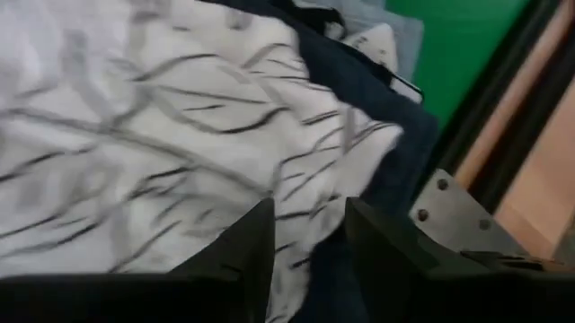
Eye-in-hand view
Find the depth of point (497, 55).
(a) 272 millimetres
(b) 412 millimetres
(a)

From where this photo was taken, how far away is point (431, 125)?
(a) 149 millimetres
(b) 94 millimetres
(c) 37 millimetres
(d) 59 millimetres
(a)

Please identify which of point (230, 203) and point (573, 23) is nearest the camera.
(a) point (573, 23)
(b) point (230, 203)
(b)

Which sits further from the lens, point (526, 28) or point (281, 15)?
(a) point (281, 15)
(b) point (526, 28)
(b)

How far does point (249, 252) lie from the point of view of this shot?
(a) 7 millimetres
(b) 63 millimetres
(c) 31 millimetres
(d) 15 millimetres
(b)

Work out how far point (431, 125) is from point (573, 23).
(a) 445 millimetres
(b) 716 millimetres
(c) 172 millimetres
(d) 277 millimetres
(d)

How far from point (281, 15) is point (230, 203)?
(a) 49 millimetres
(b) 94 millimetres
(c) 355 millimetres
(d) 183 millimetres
(b)

